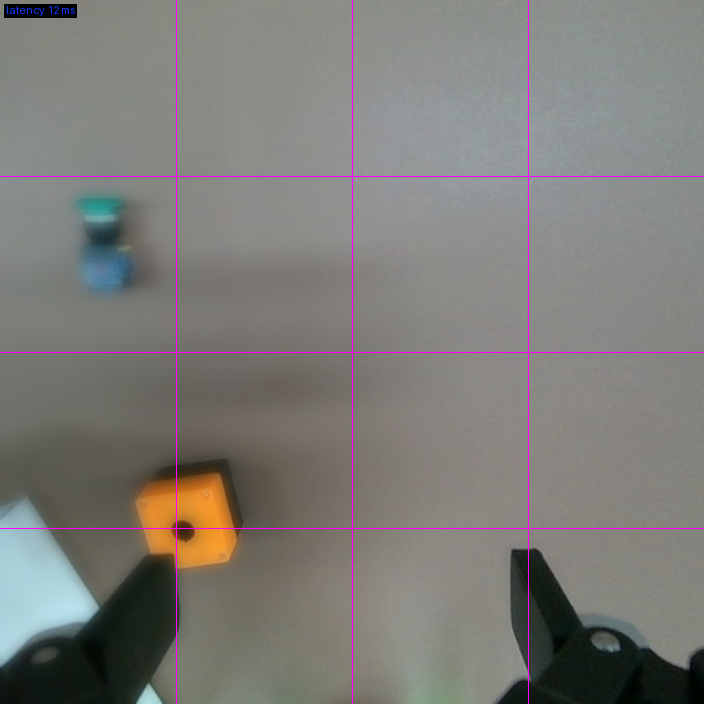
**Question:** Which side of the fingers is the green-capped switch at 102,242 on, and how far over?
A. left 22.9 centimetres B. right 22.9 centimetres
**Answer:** A. left 22.9 centimetres

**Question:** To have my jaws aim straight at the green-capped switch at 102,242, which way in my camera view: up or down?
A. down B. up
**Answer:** B. up

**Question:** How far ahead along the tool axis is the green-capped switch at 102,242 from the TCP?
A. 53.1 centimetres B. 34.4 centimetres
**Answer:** B. 34.4 centimetres

